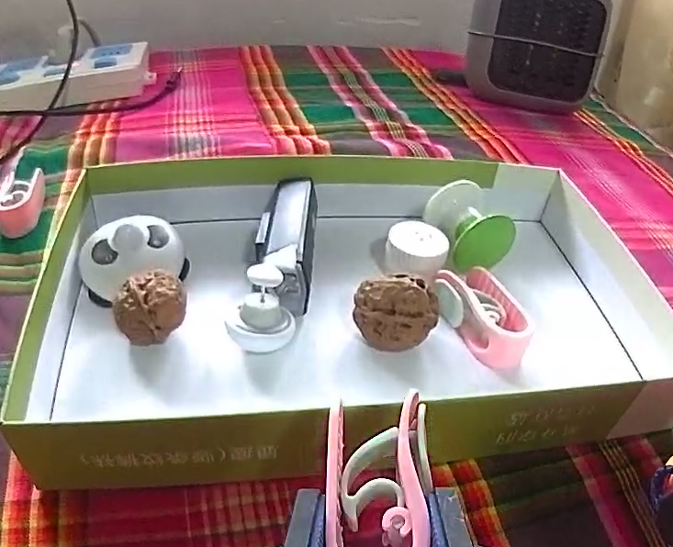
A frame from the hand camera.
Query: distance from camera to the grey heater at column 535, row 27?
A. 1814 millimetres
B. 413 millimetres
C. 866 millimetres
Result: B.
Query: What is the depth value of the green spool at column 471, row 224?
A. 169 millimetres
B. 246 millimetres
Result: B.
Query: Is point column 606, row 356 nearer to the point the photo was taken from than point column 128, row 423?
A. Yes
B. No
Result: B.
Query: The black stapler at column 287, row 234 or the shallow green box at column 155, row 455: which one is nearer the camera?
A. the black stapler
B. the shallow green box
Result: B.
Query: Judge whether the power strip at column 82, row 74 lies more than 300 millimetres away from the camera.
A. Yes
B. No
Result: A.
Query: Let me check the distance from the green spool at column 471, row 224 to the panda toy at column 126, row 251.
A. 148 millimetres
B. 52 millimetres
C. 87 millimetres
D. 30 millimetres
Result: A.
